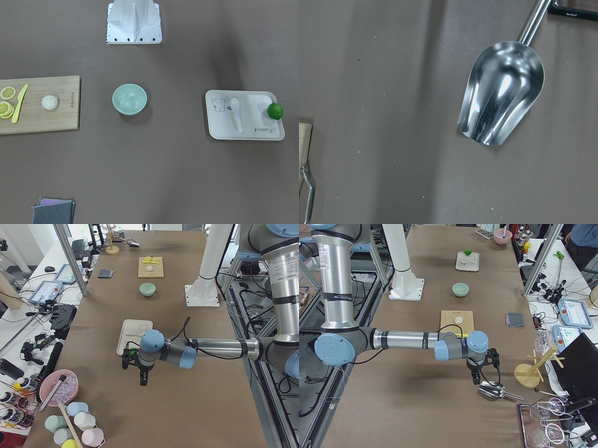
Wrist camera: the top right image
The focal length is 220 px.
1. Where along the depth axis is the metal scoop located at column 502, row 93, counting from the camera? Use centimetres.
30 cm
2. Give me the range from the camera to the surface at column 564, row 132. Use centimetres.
32 cm
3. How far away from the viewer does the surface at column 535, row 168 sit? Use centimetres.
31 cm
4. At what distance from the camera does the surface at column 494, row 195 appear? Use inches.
12 in
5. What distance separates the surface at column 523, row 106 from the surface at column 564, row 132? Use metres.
0.08 m
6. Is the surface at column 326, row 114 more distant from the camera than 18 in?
no
